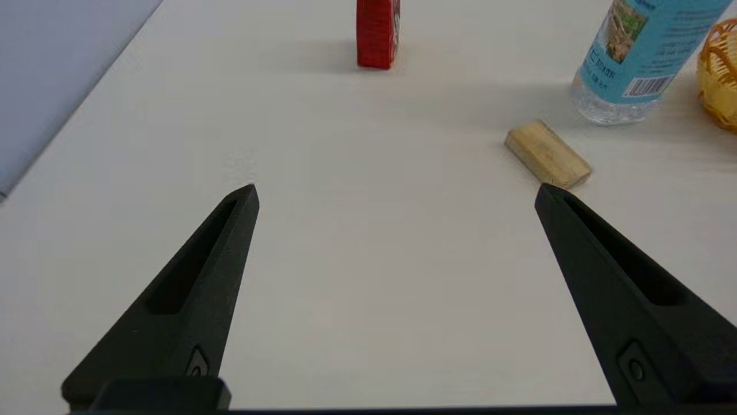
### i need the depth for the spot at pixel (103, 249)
256 millimeters

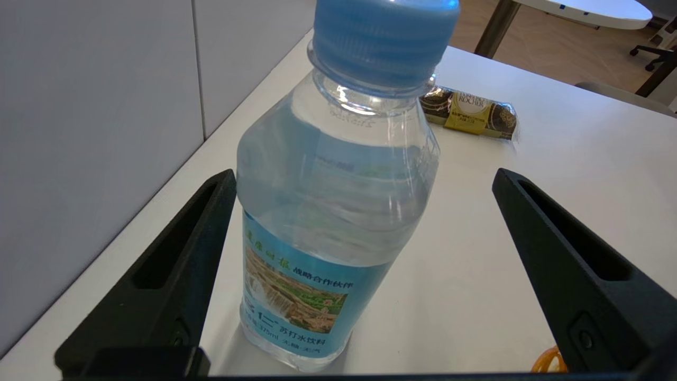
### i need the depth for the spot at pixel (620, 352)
67 millimeters

